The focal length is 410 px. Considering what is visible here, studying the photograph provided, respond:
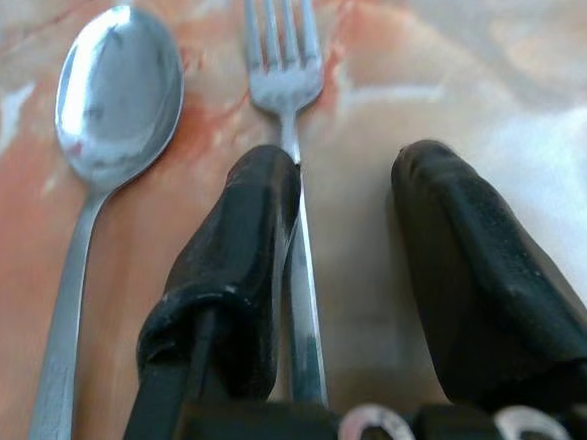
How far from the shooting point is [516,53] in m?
0.120

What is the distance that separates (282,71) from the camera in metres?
0.124

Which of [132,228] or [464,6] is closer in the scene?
[132,228]

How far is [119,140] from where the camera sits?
0.115 meters

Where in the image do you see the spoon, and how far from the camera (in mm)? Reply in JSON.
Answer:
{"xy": [117, 90], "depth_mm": 119}

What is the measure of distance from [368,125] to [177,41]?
0.074 m

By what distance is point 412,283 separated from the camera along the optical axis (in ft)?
0.287

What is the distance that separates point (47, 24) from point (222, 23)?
75 millimetres

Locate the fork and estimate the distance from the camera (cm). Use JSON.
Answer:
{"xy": [281, 64], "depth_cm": 12.5}

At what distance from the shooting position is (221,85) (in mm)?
128

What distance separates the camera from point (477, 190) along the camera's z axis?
0.070 m

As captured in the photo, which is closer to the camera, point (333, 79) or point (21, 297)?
point (21, 297)

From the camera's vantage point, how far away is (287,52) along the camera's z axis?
0.417 feet

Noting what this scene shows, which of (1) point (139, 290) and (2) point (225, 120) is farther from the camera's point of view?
(2) point (225, 120)

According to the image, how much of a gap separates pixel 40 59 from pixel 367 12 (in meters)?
0.121

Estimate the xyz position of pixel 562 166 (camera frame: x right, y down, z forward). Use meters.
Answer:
(0.068, -0.014, 0.103)

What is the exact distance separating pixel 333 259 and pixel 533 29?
97mm

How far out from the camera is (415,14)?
13.0 cm

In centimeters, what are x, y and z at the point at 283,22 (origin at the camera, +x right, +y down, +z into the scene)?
(-0.4, -6.7, 13.5)
